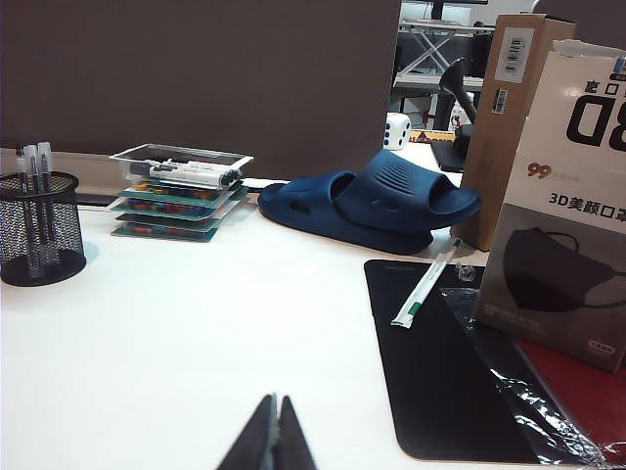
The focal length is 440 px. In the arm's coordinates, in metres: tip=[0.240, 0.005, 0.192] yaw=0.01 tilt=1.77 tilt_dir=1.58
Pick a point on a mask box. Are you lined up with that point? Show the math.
Mask box: pixel (567, 196)
Going straight down, the gripper lands: below the picture
Gap right in the picture ≈ 0.205 m
Gap up in the picture ≈ 0.271 m
Picture right, in the arm's axes = (cos(yaw), sin(yaw)) = (cos(0.01), sin(0.01)) = (1.000, 0.010)
Picture up, in the arm's axes = (-sin(yaw), cos(yaw)) = (-0.010, 1.000)
Move = gap right · picture right + gap up · picture up = 0.205 · (1.000, 0.010) + 0.271 · (-0.010, 1.000) = (0.202, 0.273) m
New position = tip + move = (0.240, 0.005) + (0.202, 0.273) = (0.442, 0.278) m
Distance to move = √(0.202² + 0.273²) = 0.340 m
Lined up (within 0.02 m)? 0.340 ≥ 0.02, so no
